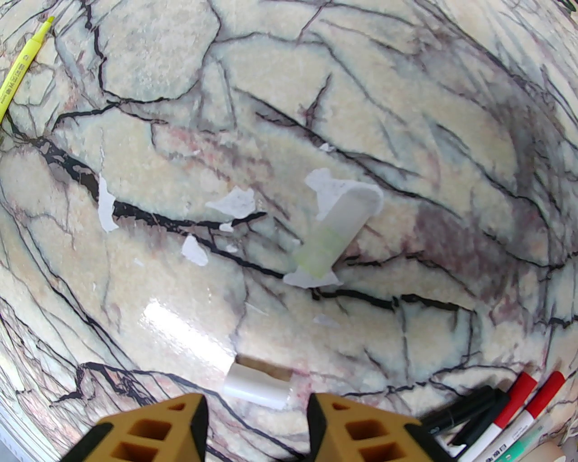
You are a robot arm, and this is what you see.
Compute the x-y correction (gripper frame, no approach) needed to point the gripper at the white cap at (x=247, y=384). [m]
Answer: left 0.01, down 0.05
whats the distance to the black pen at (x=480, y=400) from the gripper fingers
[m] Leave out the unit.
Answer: 0.13
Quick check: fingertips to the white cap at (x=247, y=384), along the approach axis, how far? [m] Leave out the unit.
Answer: 0.03
